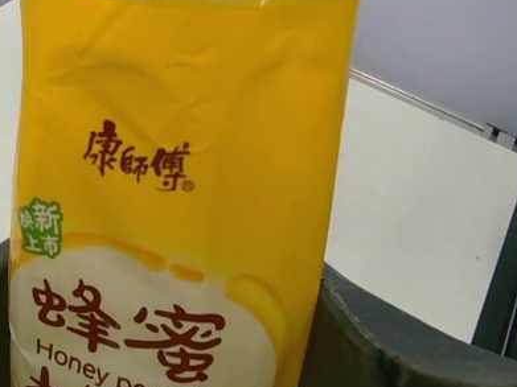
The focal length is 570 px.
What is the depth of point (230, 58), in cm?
7.4
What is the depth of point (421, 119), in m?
0.730
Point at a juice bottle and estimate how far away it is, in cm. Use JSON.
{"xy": [189, 15], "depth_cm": 7.2}
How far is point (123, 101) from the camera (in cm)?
7.5
